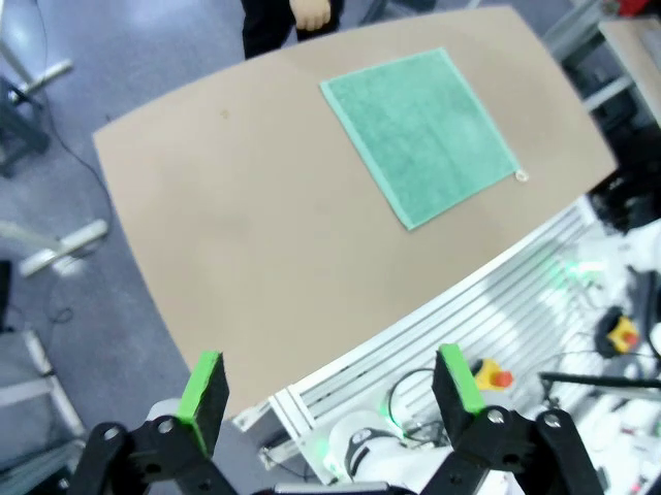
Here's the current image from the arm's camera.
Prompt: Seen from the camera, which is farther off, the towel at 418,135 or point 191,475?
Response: towel at 418,135

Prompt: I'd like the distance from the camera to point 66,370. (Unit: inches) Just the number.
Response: 51.3

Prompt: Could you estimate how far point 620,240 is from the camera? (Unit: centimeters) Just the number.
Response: 76.2

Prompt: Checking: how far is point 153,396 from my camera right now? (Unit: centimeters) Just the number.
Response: 136.0

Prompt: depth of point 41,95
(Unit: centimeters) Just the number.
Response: 144.7

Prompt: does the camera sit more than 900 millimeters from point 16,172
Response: Yes.

